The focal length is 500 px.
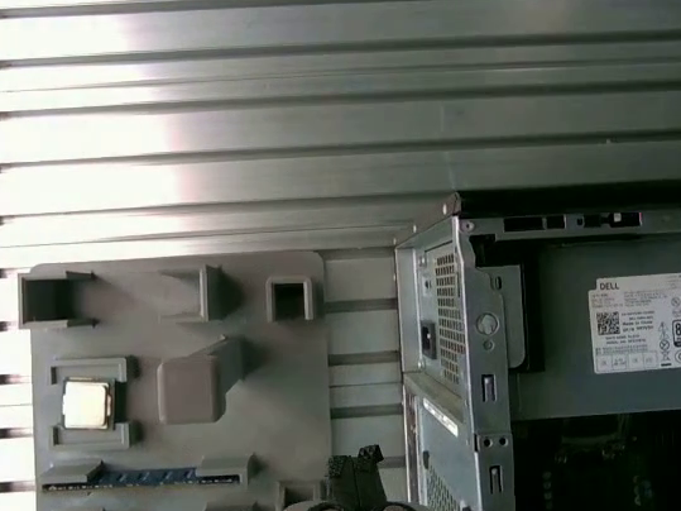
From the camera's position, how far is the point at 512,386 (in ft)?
0.73

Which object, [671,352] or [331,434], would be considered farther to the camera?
[331,434]

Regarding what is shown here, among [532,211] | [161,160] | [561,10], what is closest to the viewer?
[532,211]

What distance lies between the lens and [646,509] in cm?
36.2

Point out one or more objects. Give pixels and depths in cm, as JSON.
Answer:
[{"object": "table", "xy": [297, 98], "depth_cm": 39.0}, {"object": "fixture pocket", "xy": [87, 364], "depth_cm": 34.8}, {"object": "cpu", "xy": [87, 405], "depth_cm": 34.2}]

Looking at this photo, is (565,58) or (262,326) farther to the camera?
(565,58)

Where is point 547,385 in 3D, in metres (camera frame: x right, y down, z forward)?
(0.093, 0.058, 0.224)

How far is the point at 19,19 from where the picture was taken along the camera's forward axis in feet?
1.26

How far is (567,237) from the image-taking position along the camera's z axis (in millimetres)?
220

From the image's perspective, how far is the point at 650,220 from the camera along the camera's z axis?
223 millimetres

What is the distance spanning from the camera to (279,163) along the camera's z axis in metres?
0.39

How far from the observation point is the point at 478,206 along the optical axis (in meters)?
0.21

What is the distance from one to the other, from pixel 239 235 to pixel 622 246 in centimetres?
25.3

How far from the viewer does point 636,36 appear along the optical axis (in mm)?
408

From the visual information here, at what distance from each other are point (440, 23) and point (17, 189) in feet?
1.15

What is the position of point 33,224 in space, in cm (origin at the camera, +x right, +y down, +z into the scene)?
(-23.4, -2.4, 37.1)

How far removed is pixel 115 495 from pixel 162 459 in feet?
0.14

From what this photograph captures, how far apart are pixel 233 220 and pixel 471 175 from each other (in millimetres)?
186
